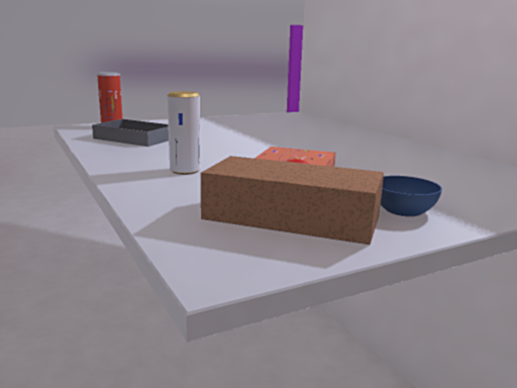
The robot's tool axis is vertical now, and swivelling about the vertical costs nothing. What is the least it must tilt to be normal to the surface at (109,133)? ~90 deg
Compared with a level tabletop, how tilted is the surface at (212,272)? ~0 deg
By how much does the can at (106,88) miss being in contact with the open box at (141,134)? ~3.7 cm
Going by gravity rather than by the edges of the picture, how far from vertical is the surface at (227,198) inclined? ~0 deg
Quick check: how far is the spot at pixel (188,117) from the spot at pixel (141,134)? ~26.1 cm
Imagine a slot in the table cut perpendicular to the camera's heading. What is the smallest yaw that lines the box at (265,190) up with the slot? ~19 deg
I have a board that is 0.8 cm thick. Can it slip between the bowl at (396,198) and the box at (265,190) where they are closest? nope
